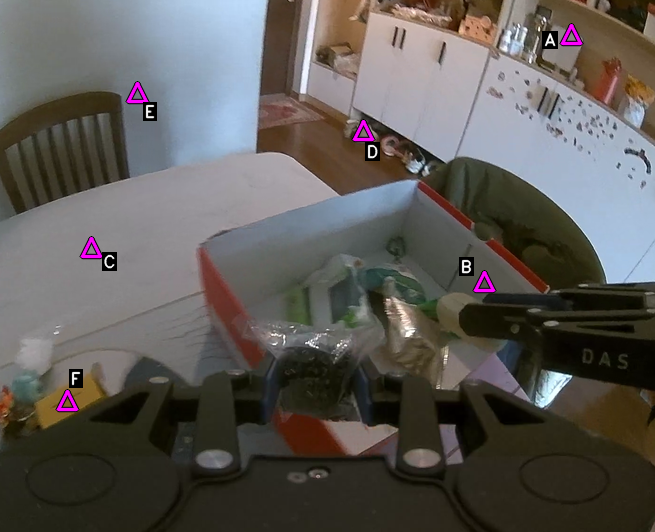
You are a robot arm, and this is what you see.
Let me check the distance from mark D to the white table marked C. 206.7 centimetres
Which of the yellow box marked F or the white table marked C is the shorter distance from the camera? the yellow box
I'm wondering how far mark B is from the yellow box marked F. 42.5 centimetres
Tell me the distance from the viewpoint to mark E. 84.9 centimetres
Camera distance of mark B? 35.3 centimetres
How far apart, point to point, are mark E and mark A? 179.8 centimetres
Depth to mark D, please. 215.7 centimetres
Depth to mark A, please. 101.0 centimetres
